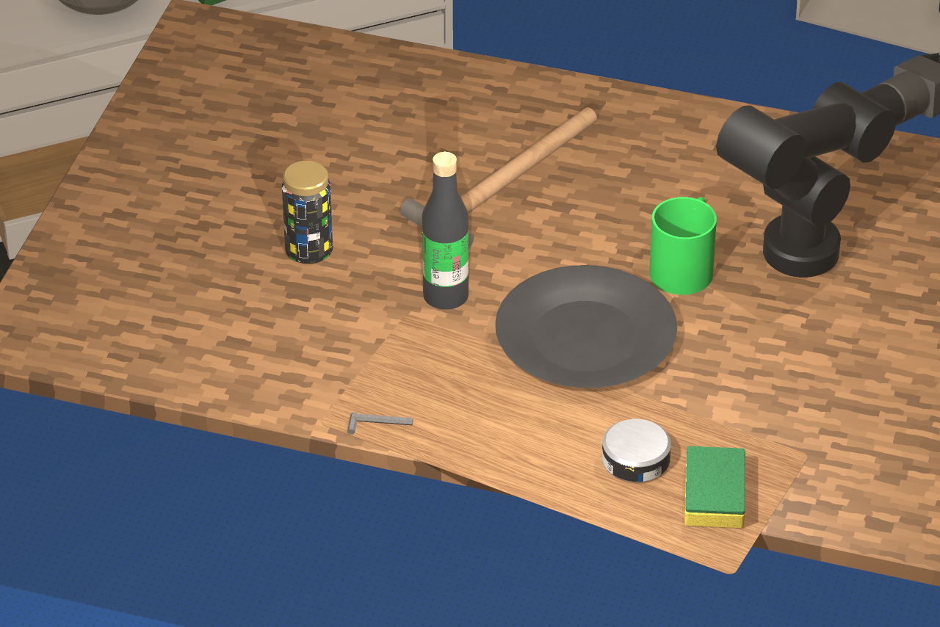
the plate at (586, 326) / the spot at (635, 286) distance - 0.09 meters.
the bottle at (445, 238) depth - 4.27 meters.
the hex key at (376, 419) depth (from camera) - 4.19 meters.
the plate at (586, 326) or the spot at (10, 455) in front - The plate at (586, 326).
the jar at (307, 212)–the bottle at (445, 238) distance - 0.20 meters.
camera proximity the spot at (473, 396) vs the spot at (67, 580) - The spot at (473, 396).
